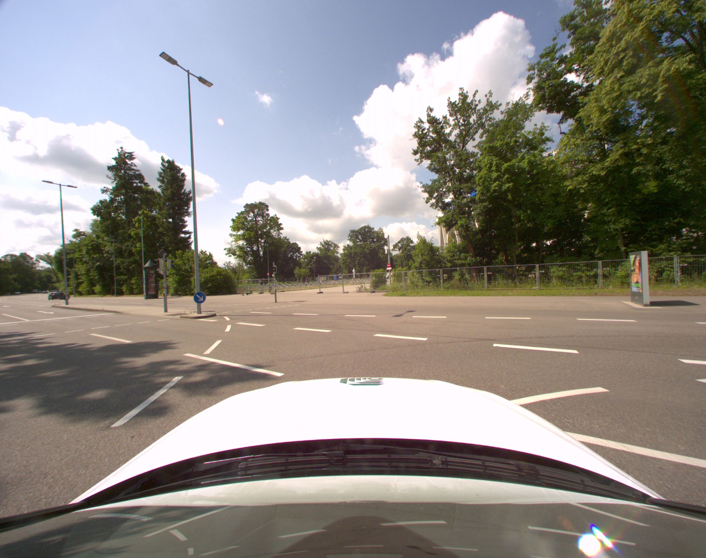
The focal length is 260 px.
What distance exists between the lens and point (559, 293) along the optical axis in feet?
54.8

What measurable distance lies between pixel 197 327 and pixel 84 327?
5.48 metres

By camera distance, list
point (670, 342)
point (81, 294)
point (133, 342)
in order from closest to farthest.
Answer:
point (670, 342)
point (133, 342)
point (81, 294)

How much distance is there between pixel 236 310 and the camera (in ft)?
53.2

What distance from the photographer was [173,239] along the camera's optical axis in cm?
4775

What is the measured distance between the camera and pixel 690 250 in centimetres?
1705

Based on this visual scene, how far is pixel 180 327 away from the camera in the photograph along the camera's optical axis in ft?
31.9

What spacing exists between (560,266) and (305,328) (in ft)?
69.2

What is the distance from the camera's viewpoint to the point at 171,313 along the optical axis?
15360mm

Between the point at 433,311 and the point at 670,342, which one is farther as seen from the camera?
the point at 433,311

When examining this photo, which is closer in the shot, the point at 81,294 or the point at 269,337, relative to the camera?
the point at 269,337

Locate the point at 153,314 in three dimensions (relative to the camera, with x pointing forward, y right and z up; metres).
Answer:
(15.16, -11.74, -2.09)

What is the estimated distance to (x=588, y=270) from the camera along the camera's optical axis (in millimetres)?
19009

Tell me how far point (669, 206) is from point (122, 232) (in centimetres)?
7457

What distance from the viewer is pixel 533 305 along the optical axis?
515 inches

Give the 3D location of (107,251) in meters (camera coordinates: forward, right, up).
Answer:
(55.20, -52.29, 5.26)

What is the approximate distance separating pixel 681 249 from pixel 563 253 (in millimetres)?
6414

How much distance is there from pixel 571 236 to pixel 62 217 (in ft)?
168

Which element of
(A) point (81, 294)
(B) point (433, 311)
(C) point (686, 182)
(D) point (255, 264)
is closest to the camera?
(B) point (433, 311)

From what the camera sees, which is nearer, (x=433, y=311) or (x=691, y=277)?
(x=433, y=311)

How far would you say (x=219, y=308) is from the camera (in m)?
18.0

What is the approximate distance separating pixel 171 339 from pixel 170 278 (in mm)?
44079

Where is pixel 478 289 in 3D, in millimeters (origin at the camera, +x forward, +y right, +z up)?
(19324, 8788, -893)
